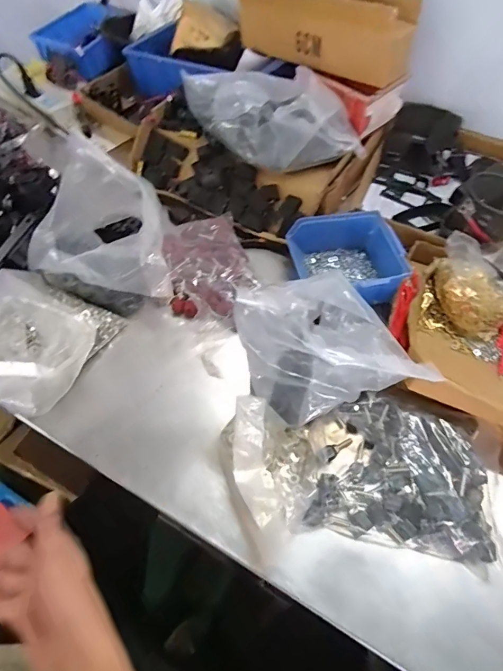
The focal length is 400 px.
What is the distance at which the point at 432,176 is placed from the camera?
69.4 centimetres

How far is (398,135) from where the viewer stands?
0.713m

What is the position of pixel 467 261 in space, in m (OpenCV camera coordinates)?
(0.282, -0.096, 0.523)

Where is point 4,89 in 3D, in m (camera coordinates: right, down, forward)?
(-0.492, -0.490, 0.798)

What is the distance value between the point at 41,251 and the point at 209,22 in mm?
581

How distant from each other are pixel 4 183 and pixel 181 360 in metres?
0.354

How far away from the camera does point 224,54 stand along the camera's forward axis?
2.401 feet

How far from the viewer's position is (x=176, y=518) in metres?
0.386

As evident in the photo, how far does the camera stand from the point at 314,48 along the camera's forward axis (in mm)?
647

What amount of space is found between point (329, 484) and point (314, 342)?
0.156m

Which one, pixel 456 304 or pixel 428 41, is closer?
pixel 456 304

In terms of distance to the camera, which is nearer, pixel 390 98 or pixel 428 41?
pixel 390 98

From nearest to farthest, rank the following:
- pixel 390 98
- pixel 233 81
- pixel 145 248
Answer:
pixel 145 248
pixel 233 81
pixel 390 98

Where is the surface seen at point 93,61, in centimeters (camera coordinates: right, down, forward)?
(-32.6, -56.4, 82.6)

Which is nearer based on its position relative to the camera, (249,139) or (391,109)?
(249,139)

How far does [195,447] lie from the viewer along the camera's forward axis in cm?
43.2

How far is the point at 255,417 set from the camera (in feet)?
1.292

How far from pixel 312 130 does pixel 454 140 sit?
34.3cm

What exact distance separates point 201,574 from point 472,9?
2.422 m

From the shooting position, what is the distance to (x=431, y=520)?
1.263ft

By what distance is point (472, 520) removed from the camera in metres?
0.374

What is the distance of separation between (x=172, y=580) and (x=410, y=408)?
2.882ft

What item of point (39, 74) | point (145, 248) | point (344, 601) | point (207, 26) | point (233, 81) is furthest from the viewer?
point (39, 74)
